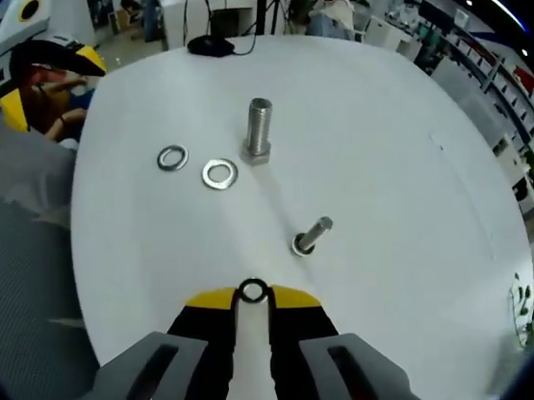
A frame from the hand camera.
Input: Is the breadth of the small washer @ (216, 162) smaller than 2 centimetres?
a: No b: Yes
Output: a
